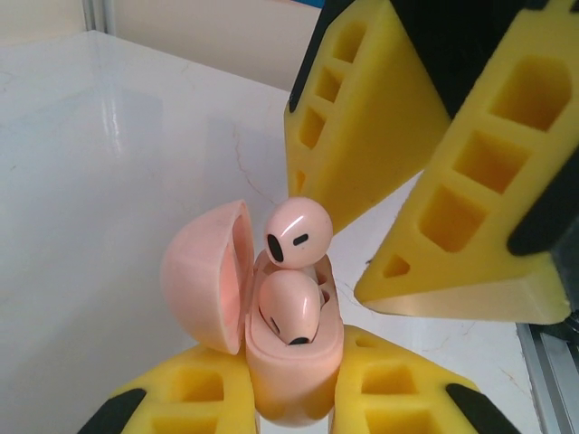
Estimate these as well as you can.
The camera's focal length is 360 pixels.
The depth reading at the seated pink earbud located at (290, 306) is 69 mm.
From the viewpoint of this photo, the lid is 68 mm away.
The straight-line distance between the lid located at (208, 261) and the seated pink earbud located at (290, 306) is 18 mm.
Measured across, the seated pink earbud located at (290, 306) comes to 12 mm.
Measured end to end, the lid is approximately 30 mm.
